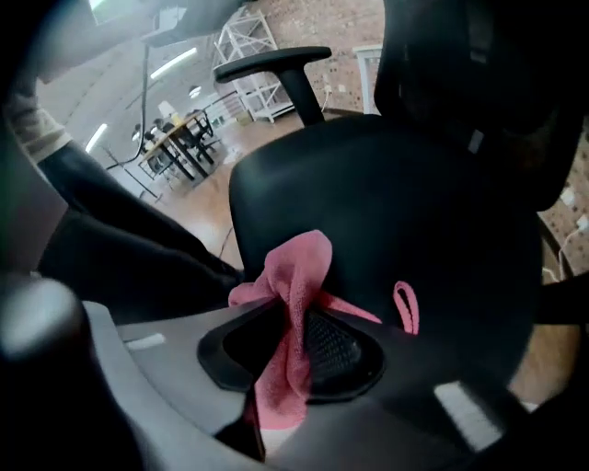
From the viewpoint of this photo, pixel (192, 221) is 119 centimetres away.
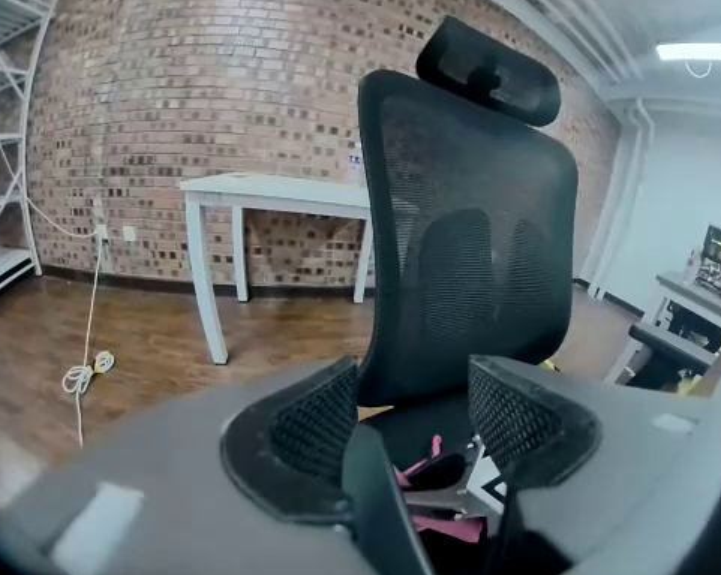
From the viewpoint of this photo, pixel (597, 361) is 101 centimetres away.
